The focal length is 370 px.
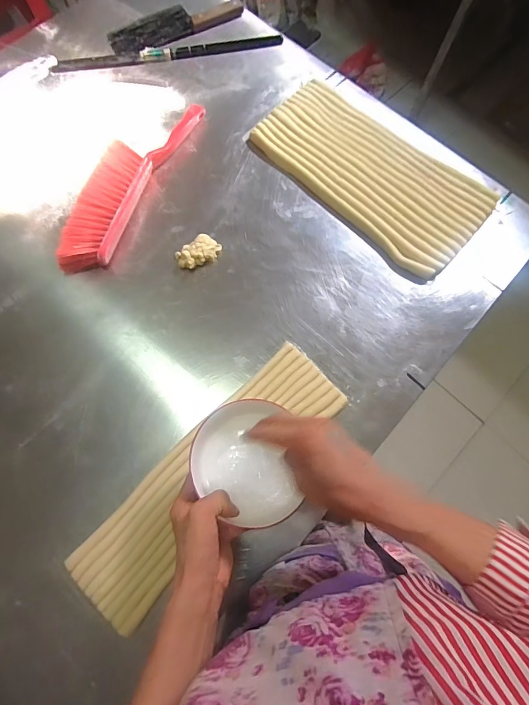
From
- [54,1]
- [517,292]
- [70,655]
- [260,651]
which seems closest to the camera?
[260,651]

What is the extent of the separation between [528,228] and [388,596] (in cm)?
72.2

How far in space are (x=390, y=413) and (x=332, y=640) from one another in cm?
38.8

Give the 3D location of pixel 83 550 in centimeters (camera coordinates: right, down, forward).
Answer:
(-23.8, 26.0, 49.0)

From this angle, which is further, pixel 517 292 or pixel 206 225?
pixel 517 292

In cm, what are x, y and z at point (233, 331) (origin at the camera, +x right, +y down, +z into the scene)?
(-5.2, -3.5, 61.4)

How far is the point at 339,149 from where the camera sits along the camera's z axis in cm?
69.8

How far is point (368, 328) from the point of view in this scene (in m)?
0.62

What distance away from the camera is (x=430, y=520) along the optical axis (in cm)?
30.6

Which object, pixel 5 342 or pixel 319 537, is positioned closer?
pixel 319 537

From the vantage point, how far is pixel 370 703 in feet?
0.62

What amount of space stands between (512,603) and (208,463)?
30.7 centimetres

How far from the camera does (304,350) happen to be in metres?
0.60

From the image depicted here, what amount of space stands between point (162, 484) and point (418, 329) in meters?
0.47

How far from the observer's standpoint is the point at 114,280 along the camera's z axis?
2.037ft

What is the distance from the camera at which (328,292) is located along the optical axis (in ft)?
2.08

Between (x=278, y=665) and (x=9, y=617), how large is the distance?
0.46 metres

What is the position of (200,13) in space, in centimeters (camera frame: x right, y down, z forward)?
(-13.8, -73.8, 80.9)

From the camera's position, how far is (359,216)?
2.178ft

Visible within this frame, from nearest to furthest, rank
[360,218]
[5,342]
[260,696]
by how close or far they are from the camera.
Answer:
[260,696] < [5,342] < [360,218]

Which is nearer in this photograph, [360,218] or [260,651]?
[260,651]

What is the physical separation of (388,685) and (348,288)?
53.0cm

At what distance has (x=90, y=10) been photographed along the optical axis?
32.34 inches
